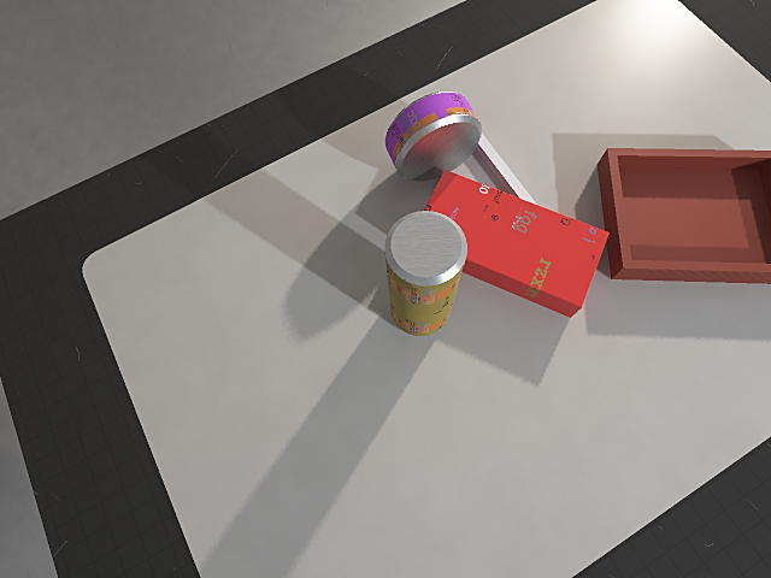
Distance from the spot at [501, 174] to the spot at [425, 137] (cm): 9.8 centimetres
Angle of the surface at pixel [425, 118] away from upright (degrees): 74 deg
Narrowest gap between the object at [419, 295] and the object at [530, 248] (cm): 2.2 centimetres
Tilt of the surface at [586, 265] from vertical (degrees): 90 deg
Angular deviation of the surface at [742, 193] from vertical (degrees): 90 deg
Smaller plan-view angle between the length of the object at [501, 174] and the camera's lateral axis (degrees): 61 deg
